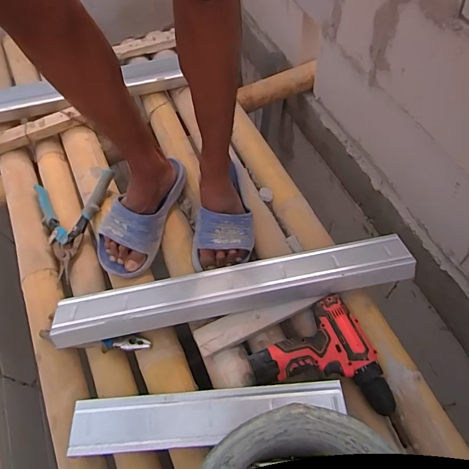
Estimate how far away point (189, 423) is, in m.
0.579
